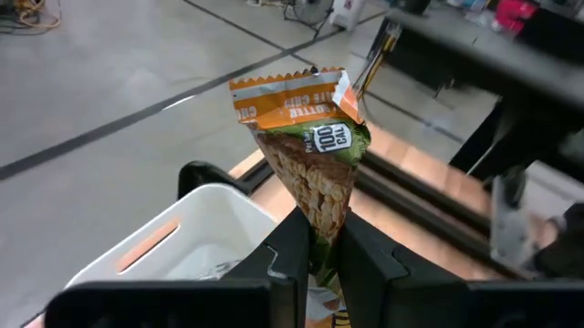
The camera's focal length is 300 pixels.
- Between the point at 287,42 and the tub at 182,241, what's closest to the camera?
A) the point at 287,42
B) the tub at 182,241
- B
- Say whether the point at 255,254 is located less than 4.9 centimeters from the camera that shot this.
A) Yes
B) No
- B
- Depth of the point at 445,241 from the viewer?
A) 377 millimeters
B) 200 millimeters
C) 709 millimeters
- A
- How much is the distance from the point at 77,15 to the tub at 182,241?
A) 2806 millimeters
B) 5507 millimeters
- A
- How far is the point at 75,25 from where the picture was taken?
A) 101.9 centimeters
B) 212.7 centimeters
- B
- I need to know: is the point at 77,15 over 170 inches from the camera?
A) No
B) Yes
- A
